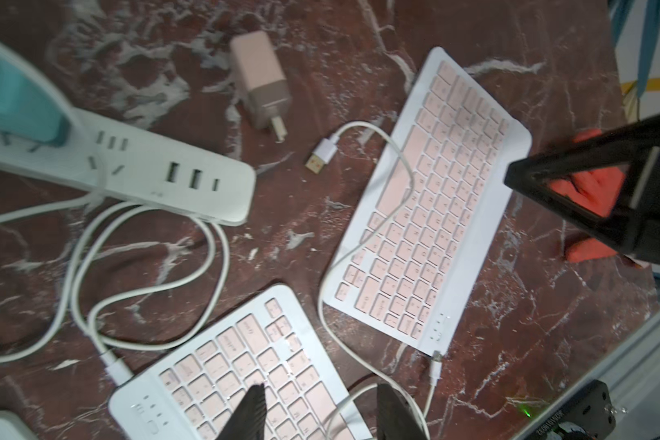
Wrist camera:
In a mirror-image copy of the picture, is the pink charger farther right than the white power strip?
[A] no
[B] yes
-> A
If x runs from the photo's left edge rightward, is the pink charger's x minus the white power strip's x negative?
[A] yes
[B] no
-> B
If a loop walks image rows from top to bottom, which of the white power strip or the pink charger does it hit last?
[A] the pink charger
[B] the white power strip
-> B
